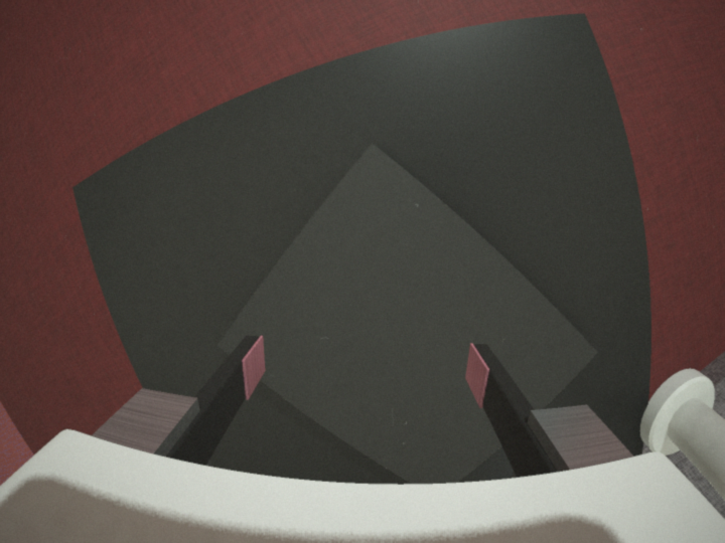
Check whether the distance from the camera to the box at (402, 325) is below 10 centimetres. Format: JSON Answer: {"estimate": false}
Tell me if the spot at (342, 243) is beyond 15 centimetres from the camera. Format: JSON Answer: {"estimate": true}
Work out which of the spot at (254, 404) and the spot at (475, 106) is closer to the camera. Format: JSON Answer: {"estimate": "spot at (475, 106)"}
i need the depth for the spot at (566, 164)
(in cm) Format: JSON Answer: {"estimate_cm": 22.4}
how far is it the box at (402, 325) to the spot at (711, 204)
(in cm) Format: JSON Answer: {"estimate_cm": 29.3}
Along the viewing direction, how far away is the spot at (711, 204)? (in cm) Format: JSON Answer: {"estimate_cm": 21.6}
